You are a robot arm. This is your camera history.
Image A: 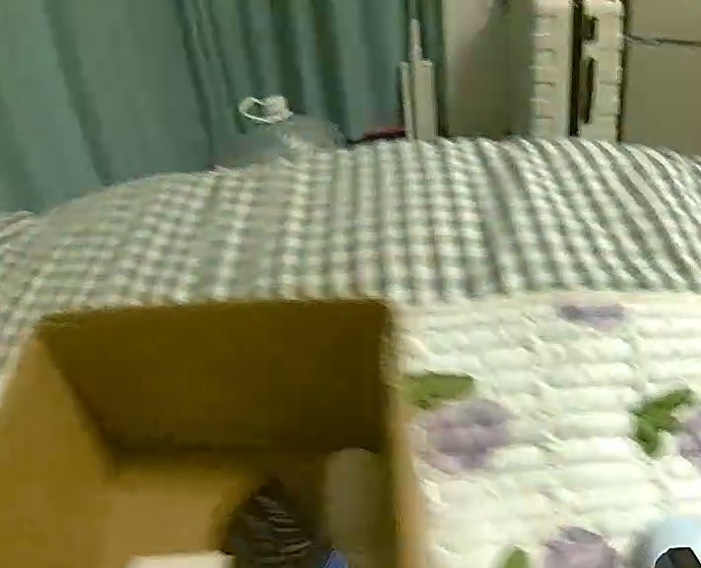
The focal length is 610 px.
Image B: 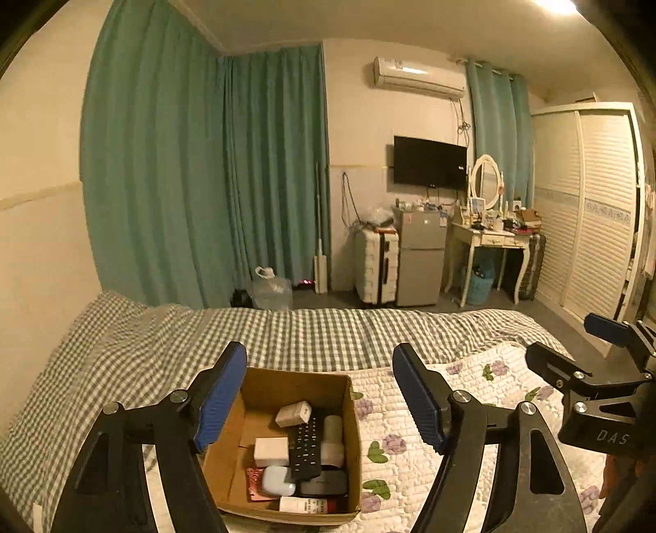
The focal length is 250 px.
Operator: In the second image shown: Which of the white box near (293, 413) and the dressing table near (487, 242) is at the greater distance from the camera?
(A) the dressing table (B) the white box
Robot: (A)
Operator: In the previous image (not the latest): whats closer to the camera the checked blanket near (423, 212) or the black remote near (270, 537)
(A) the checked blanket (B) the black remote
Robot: (B)
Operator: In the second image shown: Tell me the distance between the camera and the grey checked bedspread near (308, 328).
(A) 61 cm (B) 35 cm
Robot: (A)
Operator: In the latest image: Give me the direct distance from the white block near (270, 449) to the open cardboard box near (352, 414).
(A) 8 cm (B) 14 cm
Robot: (B)
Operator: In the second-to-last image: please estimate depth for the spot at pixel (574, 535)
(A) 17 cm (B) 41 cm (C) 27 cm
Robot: (C)
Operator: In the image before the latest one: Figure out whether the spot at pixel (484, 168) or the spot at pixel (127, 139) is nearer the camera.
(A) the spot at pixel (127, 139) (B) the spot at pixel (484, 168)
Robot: (B)
